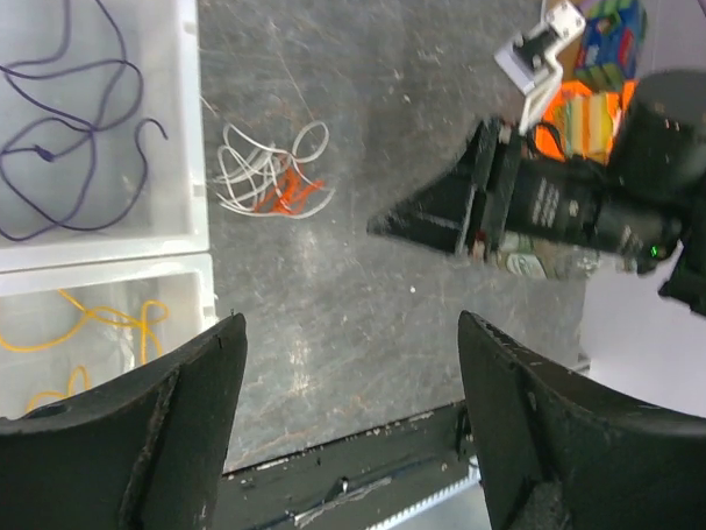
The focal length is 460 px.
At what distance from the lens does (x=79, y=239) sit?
23.6cm

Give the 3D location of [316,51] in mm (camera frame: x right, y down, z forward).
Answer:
(-31, -185, 393)

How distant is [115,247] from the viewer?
0.238 metres

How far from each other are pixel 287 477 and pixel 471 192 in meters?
0.307

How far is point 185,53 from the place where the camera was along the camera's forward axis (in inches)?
9.77

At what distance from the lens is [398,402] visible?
0.516m

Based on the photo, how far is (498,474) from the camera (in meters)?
0.103

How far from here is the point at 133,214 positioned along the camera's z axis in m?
0.311

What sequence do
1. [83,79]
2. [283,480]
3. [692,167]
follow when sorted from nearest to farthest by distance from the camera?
[692,167] < [83,79] < [283,480]

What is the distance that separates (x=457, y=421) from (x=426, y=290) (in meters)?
0.192

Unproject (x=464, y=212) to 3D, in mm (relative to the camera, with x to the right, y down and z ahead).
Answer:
(79, -37, 323)

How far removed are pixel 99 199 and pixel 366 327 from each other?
27.2 cm

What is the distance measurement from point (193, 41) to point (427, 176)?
307mm

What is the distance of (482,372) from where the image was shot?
0.115m

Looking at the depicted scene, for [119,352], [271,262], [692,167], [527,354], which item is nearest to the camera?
[527,354]

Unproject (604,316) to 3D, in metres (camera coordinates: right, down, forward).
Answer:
(0.459, 0.093, 0.823)

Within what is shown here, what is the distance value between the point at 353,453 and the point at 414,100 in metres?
0.375

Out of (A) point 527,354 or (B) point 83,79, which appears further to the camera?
(B) point 83,79

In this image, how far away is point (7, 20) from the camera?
0.252 m

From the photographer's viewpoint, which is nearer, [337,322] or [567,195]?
[567,195]

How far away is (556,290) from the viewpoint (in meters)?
0.738

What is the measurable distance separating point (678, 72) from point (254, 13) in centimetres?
29.2

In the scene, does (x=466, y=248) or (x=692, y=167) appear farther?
(x=466, y=248)
